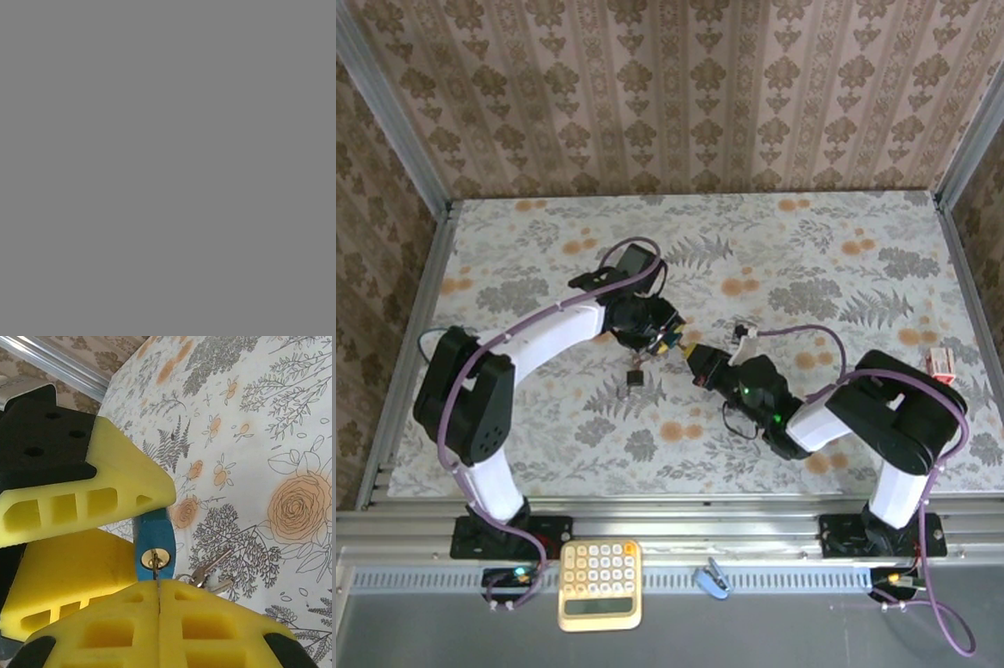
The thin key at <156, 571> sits three centimetres from the gripper's fingertips.
